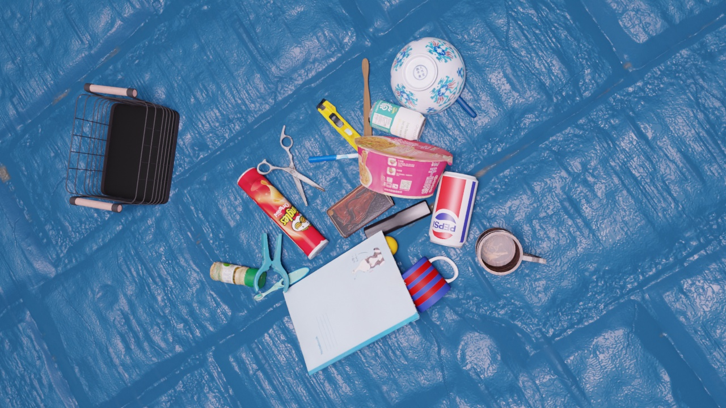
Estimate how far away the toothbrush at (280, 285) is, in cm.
106.0
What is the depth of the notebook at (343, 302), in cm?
98.5
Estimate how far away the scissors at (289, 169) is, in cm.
105.0
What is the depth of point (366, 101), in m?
1.016
